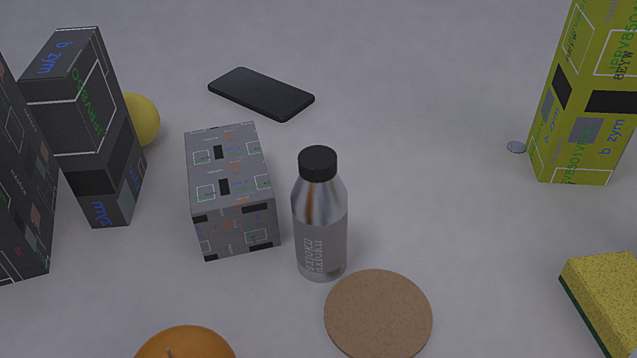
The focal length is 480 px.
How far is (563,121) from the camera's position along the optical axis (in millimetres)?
462

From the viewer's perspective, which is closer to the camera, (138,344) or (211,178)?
(138,344)

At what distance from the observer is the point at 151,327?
39.9 cm

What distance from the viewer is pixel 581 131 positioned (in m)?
0.467

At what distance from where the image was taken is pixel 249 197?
16.45 inches

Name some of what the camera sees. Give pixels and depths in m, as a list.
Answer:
- bottle [320,216]: 0.369 m
- coin [516,147]: 0.559 m
- phone [261,94]: 0.653 m
- box [87,123]: 0.405 m

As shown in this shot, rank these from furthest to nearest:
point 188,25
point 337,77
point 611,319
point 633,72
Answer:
1. point 188,25
2. point 337,77
3. point 633,72
4. point 611,319

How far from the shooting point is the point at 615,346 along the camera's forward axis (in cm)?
35.4

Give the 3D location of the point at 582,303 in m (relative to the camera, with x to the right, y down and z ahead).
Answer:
(0.216, 0.102, 0.389)

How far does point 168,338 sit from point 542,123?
425 mm

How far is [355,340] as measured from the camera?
38.0cm

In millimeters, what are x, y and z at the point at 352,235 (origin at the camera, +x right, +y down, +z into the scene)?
(33, 56, 468)

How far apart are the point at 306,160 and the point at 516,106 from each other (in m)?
0.390

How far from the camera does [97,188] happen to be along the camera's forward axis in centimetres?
45.0

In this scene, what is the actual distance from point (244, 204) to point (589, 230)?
33.3 cm

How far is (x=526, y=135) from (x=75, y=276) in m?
0.518

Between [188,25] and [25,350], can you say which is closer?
[25,350]

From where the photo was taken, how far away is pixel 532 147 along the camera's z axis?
54.0cm
